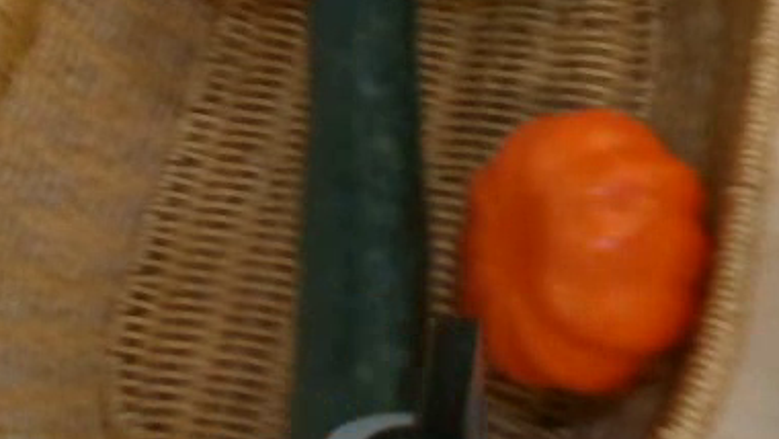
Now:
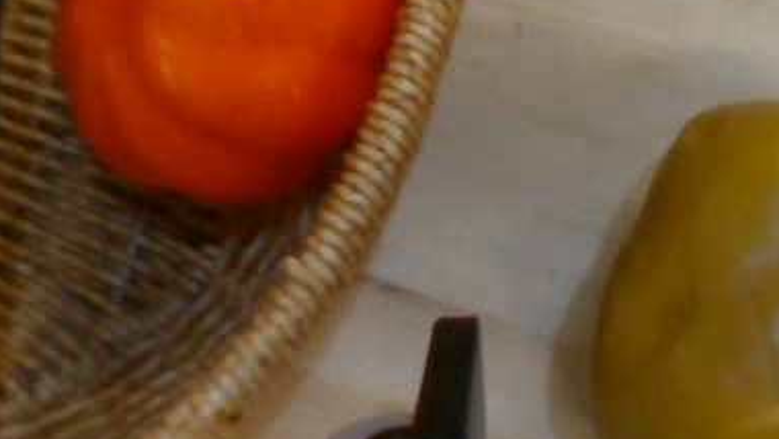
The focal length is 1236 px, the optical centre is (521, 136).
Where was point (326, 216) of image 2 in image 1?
[684, 398]
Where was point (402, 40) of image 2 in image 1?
[723, 273]
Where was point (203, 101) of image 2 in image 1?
[585, 324]
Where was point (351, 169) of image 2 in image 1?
[696, 364]
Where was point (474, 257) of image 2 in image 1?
[763, 428]
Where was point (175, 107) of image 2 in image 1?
[565, 329]
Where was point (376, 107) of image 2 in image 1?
[707, 321]
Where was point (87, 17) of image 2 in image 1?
[492, 270]
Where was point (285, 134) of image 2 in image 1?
[639, 343]
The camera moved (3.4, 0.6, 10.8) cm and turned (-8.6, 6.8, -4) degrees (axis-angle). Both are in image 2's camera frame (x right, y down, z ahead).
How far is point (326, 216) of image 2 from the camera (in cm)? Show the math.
Match in image 1: (684, 398)
Lens distortion: small
Corrected for the turn = (684, 398) rotated by (8.6, -6.8, 4) degrees = (523, 213)
Parallax in x = 523 - 326 = 197 px
Pixels from centre = 523 - 521 = 2 px
Depth = (focal length * move right - pixels from centre * move ahead) / parallax = (1236 * 3.4 - 2 * 10.8) / 197 = (4202.4 - 21.6) / 197 = 4180.8 / 197 = 21.2 cm
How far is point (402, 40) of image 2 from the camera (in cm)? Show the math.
Match in image 1: (723, 273)
Lens distortion: small
Corrected for the turn = (723, 273) rotated by (8.6, -6.8, 4) degrees = (570, 95)
Parallax in x = 570 - 402 = 168 px
Pixels from centre = 570 - 521 = 49 px
Depth = (focal length * move right - pixels from centre * move ahead) / parallax = (1236 * 3.4 - 49 * 10.8) / 168 = (4202.4 - 529.2) / 168 = 3673.2 / 168 = 21.9 cm
